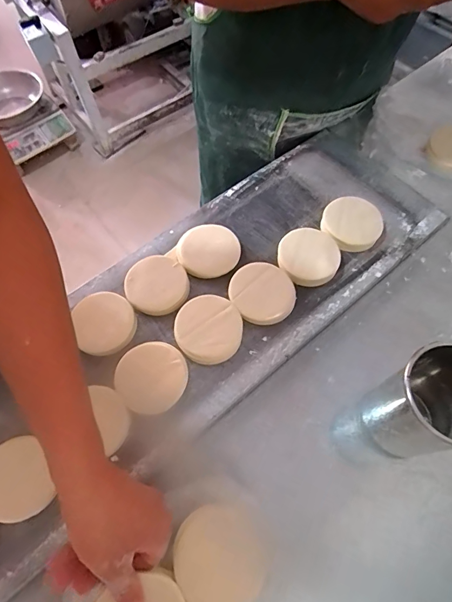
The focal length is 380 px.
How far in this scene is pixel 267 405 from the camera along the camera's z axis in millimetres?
485

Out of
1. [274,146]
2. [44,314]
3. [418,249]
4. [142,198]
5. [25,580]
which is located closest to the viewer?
[44,314]

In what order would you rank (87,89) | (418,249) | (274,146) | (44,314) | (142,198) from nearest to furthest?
1. (44,314)
2. (418,249)
3. (274,146)
4. (87,89)
5. (142,198)

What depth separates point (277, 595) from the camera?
1.294ft

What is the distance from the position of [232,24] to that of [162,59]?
71.42 inches

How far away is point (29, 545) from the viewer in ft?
1.341

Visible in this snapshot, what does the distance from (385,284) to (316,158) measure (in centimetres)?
25.6

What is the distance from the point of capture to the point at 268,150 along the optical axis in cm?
68.4

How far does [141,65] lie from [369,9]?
203.2 centimetres

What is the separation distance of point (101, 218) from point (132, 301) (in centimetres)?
132.8

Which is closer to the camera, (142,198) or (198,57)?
(198,57)

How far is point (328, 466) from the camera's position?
452 millimetres

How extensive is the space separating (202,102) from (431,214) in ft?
1.430

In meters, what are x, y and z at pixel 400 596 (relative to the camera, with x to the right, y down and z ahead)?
(0.181, 0.307, 0.395)

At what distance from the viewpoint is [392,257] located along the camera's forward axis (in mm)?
573

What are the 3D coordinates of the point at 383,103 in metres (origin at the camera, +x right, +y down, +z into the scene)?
(0.286, -0.359, 0.697)

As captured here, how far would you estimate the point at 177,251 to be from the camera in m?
0.550

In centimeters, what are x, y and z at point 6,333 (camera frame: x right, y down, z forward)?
(-17.6, 2.6, 30.6)

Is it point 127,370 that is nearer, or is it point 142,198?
point 127,370

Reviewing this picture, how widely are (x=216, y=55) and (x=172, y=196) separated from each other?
1151 mm

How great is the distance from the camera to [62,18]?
140.0cm

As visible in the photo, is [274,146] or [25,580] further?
[274,146]

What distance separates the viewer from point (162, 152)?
1.834 m
